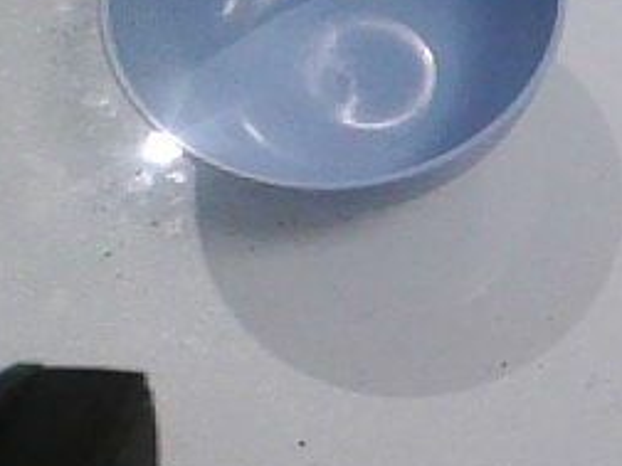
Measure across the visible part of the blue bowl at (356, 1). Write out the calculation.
True size ≈ 13.3 cm
Opposite edges: (104, 1), (559, 1)
Size in the image = 559 − 104 = 455 px
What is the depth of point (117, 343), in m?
0.362
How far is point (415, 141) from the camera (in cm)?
39.1
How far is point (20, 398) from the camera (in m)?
0.102
